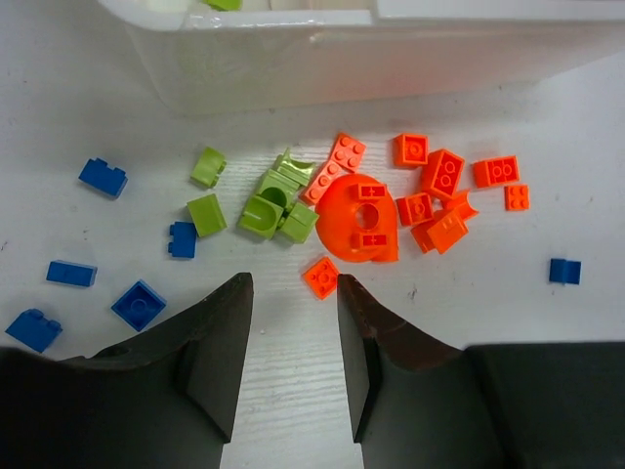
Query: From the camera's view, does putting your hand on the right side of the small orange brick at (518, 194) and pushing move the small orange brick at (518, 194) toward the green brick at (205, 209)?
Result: Yes.
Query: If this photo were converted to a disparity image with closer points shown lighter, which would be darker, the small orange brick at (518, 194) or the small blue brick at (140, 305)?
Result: The small orange brick.
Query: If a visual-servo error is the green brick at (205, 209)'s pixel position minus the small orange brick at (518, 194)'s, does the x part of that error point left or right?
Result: Left.
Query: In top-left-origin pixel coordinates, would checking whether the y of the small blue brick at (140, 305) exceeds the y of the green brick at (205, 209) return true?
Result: Yes.
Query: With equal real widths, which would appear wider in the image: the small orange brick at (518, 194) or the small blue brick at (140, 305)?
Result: The small blue brick.
